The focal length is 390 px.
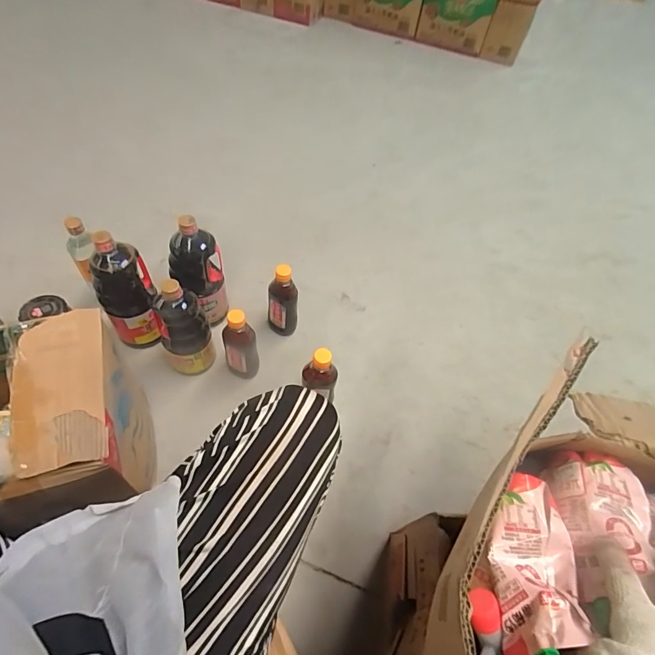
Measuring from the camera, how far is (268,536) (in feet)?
1.270

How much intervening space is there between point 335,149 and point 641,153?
4.019ft

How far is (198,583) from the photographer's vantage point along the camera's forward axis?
1.190 ft

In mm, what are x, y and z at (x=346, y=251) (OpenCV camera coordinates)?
(55, -221, 1147)

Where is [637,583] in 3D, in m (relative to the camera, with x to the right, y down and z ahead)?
(0.237, 0.195, 0.300)

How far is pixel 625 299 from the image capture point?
113.3cm

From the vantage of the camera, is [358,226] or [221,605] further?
[358,226]

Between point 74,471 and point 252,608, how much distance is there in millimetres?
288

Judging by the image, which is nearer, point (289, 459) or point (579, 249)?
point (289, 459)

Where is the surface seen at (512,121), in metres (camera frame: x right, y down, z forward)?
(0.788, -0.878, 1.680)

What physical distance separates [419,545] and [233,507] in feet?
1.059

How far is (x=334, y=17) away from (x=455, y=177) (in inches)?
52.71

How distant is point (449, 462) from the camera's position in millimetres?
842

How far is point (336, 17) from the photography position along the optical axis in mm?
2069

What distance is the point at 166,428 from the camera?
0.863 m

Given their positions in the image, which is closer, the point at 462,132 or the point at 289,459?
the point at 289,459

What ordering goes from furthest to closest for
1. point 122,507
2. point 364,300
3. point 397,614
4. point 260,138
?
point 260,138 > point 364,300 > point 397,614 > point 122,507

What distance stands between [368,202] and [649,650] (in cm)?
120.2

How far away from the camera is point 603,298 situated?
1.126m

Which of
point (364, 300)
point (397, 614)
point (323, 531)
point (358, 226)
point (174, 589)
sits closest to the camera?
point (174, 589)

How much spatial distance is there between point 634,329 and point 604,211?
50.0cm

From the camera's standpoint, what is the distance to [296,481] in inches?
16.17

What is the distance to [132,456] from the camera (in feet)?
2.014
